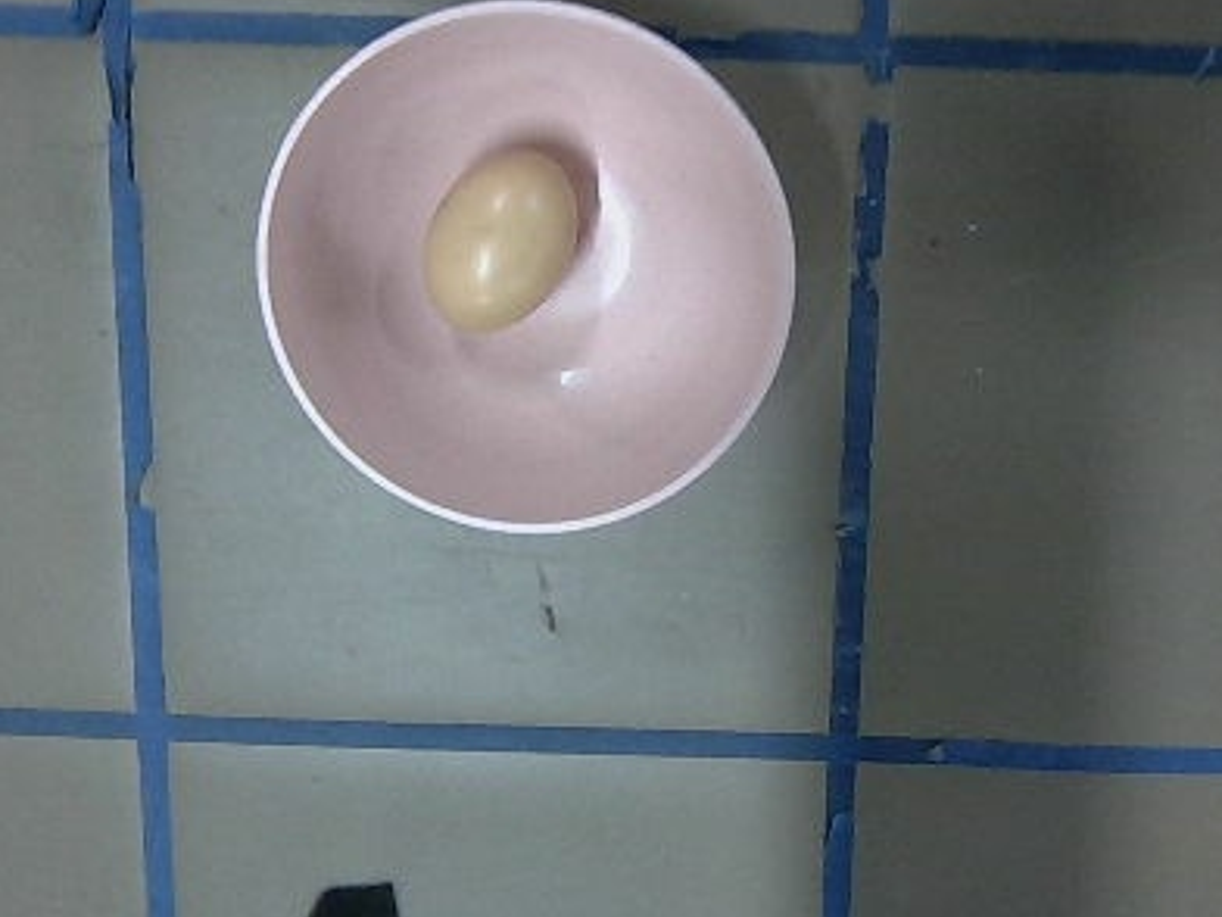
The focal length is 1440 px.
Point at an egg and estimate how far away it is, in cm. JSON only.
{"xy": [500, 251], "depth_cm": 43.4}
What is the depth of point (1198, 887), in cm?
51.3
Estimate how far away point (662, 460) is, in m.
0.424
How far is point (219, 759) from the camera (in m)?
0.505
